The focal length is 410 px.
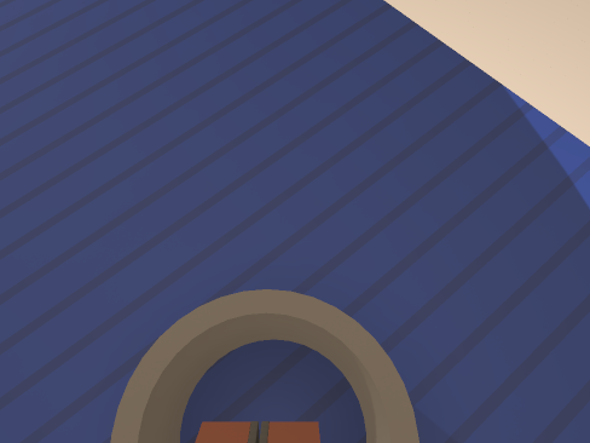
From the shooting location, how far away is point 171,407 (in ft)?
0.489

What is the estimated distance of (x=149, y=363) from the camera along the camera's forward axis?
130 mm

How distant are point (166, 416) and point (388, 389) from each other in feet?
0.264

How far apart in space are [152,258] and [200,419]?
3.06 inches

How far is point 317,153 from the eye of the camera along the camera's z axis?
0.738ft

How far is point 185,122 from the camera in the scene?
9.25 inches

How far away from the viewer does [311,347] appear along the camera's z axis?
17.8cm

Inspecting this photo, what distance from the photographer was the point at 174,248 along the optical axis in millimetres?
200

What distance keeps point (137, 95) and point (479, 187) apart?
0.649 feet

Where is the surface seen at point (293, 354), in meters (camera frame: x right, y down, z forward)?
(-0.001, 0.058, 0.178)

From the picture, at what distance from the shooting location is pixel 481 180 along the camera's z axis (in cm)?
21.6

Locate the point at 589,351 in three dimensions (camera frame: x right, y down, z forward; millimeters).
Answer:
(126, 56, 178)

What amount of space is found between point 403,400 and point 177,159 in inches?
6.48

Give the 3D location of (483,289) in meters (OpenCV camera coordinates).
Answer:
(0.086, 0.031, 0.190)

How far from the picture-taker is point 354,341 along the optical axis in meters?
0.133

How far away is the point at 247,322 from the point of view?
14.7 centimetres

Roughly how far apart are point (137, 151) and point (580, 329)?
233mm
